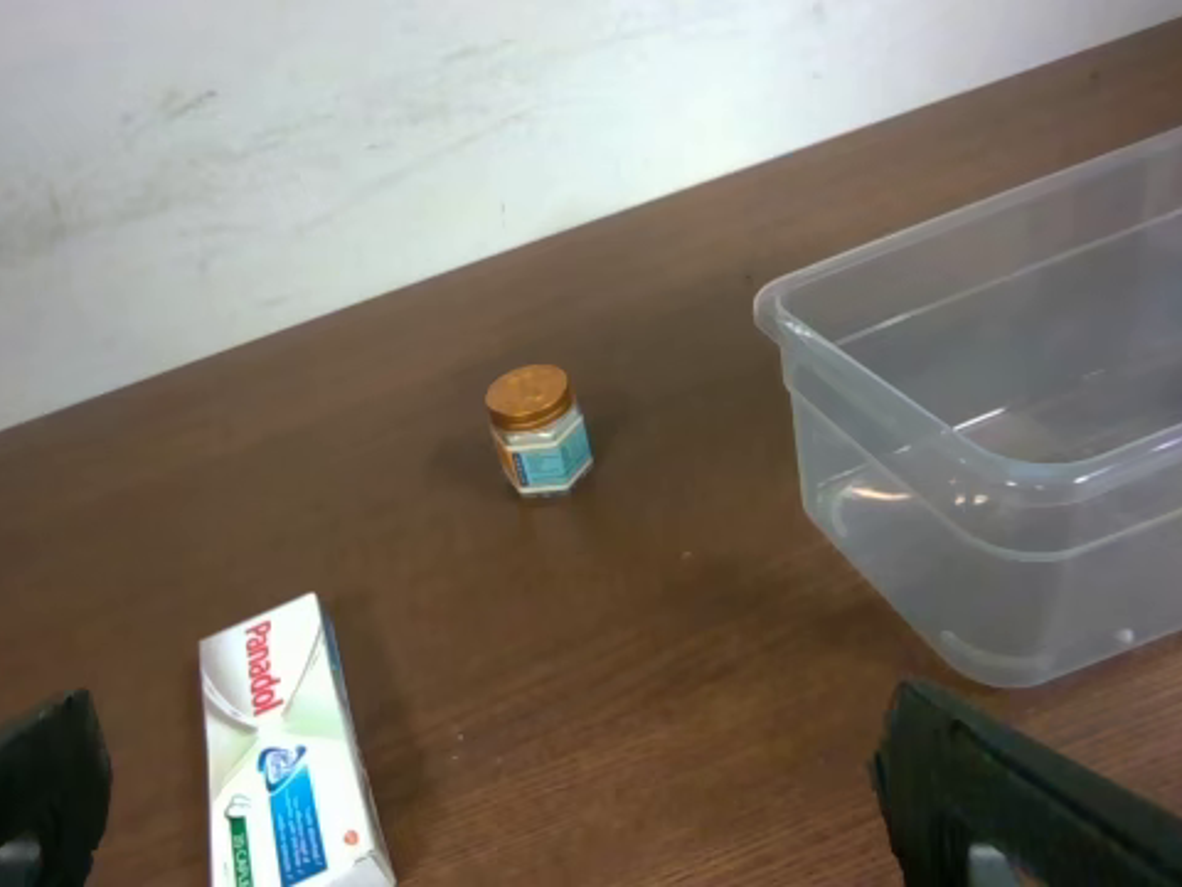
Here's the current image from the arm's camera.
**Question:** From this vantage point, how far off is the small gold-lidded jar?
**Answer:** About 14.2 inches.

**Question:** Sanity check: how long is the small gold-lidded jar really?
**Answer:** About 2.4 inches.

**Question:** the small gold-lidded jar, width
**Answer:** About 1.7 inches.

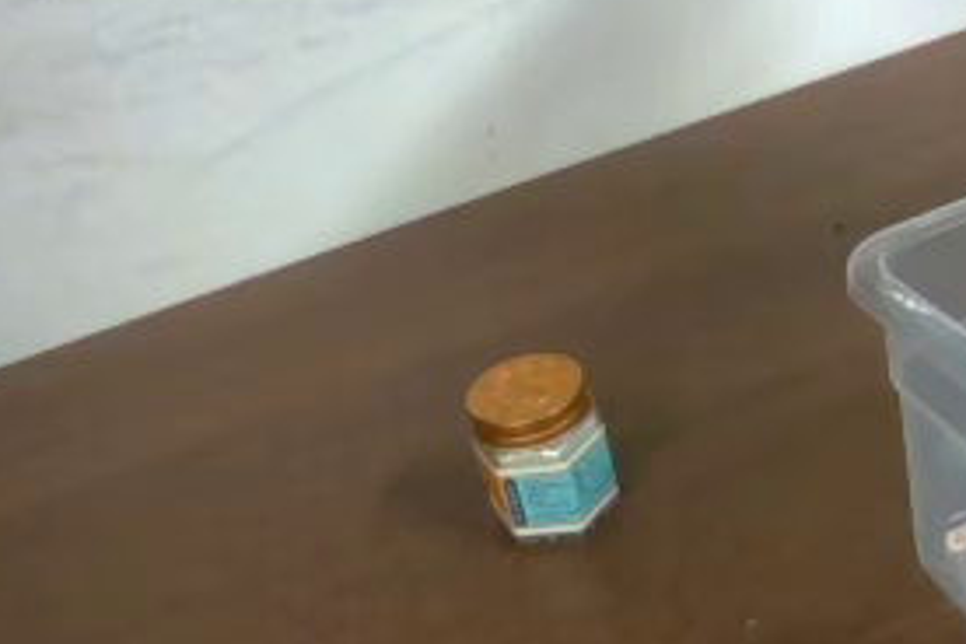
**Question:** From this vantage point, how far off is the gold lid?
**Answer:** About 14.5 inches.

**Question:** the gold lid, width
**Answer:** About 1.5 inches.

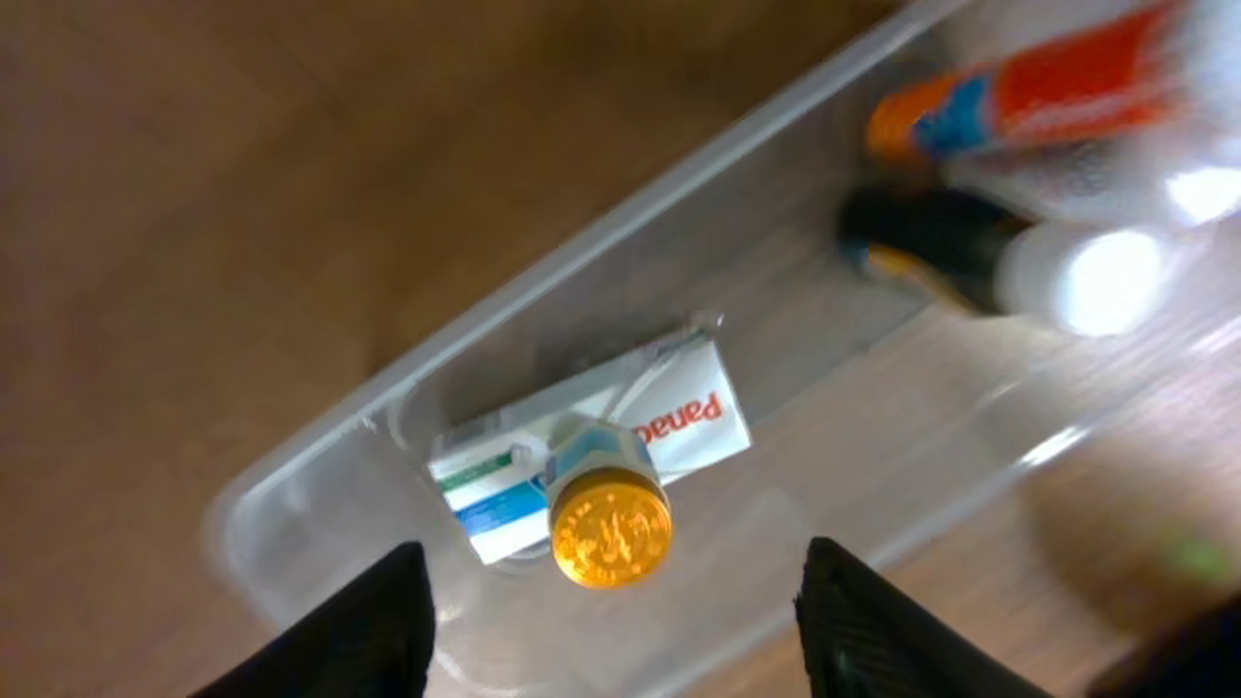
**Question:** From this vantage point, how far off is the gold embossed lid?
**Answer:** About 7.9 inches.

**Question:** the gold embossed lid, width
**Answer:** About 1.5 inches.

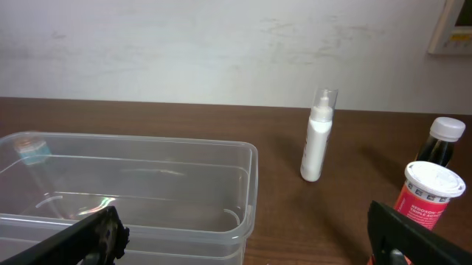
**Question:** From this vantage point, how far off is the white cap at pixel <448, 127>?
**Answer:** About 11.2 inches.

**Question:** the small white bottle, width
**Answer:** About 1.1 inches.

